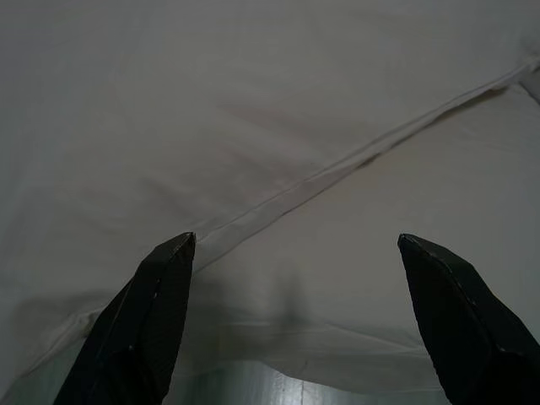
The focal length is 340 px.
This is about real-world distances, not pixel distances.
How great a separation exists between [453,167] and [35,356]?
40.9 centimetres

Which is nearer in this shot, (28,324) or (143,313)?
(143,313)

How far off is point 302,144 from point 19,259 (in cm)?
20.1

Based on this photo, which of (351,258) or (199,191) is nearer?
(199,191)

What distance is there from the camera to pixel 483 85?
34.3 cm

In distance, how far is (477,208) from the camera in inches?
14.11

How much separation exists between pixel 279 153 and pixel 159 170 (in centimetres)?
9.0

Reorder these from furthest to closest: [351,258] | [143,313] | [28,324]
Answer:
[351,258]
[28,324]
[143,313]

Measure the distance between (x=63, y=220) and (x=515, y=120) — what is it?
49.4 centimetres

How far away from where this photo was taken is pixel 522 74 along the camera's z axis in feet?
1.237

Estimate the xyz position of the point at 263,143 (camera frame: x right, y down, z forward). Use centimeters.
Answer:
(-0.5, -4.1, 25.5)

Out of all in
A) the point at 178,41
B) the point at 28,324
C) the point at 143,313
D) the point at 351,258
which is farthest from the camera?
the point at 351,258

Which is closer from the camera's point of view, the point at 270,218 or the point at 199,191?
the point at 199,191

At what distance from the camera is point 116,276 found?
0.731 feet

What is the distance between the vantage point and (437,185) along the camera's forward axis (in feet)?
1.199

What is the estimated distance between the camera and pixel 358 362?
33.4cm

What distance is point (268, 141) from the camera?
257 mm

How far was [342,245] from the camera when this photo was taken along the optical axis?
31.9 cm

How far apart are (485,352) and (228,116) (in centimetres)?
21.2

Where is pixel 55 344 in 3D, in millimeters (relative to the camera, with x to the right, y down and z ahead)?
(-137, 93, 217)

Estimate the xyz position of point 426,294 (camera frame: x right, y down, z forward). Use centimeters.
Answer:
(4.3, 2.6, 9.4)

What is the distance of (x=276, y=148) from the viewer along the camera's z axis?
0.854 ft

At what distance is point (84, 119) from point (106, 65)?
4.4cm
